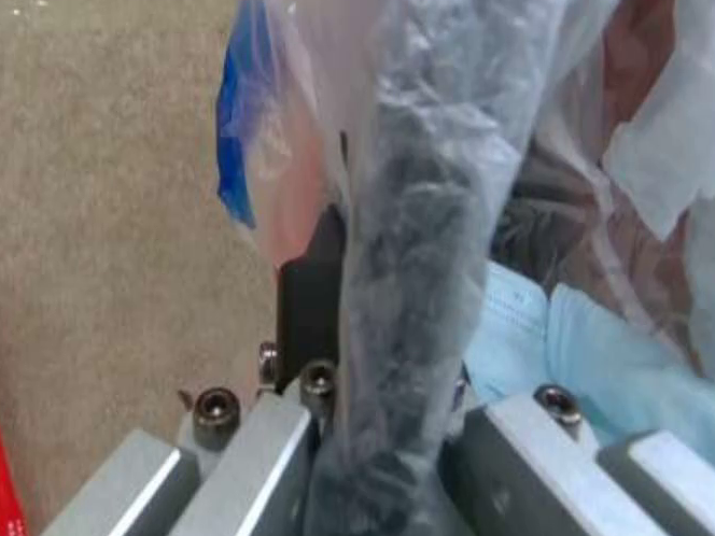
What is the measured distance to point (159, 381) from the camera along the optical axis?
0.436 metres

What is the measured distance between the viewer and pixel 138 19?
0.512m

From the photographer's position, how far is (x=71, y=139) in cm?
46.5

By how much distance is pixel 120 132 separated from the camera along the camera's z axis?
1.572 feet

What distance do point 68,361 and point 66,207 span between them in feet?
0.351

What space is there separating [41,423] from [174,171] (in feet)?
0.661

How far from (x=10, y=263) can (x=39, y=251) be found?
0.025 metres

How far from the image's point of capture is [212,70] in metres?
0.520

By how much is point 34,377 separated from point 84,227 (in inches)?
4.17

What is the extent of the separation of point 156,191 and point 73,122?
9.6 centimetres

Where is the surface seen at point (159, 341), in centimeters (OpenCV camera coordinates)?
(-17.3, 4.9, 44.4)

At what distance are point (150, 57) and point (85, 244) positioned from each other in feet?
0.525

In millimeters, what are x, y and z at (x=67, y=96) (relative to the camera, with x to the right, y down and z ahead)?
(-280, -124, 474)

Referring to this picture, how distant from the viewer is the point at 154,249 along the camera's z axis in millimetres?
461

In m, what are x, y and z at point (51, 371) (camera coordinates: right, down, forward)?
(-0.257, 0.066, 0.415)

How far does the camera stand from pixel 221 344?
457 millimetres

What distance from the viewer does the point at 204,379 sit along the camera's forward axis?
0.446 metres

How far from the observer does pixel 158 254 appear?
1.514ft
